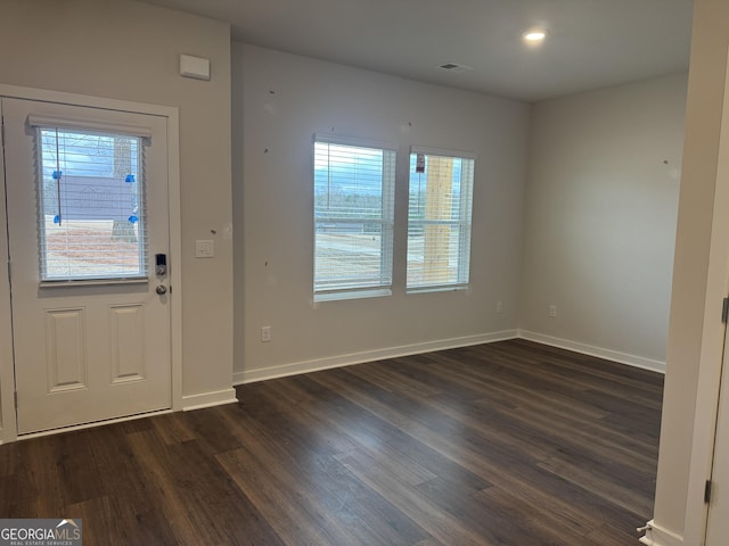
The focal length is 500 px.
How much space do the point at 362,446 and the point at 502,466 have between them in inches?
32.4

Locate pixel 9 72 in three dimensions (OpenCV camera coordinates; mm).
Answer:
(-2017, -1143, 2814)

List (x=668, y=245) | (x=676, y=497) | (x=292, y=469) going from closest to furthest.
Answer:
(x=676, y=497), (x=292, y=469), (x=668, y=245)

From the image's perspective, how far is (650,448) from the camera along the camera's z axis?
3068 millimetres

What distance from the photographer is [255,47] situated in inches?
153

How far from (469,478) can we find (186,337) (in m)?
2.11

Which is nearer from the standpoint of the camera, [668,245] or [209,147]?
[209,147]

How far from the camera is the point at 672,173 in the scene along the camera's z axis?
448 centimetres

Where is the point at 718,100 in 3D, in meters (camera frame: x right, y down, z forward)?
(1.34, -0.65, 1.87)

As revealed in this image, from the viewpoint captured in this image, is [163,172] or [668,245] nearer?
[163,172]

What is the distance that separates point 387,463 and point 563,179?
3923 mm

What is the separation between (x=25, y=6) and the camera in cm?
283

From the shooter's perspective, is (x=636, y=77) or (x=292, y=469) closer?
(x=292, y=469)

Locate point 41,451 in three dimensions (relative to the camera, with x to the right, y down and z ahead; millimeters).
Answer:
(-1860, 1027, 2852)

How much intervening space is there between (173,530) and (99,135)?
2.32 m

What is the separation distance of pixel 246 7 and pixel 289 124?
1070mm

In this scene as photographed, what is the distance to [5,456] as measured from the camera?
278 cm

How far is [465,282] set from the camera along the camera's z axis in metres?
5.45

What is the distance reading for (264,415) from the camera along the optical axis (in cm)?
343

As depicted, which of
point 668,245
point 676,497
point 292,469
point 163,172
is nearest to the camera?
point 676,497

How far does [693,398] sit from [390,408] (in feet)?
6.69

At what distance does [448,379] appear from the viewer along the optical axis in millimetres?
4328

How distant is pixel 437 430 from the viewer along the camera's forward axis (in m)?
3.26
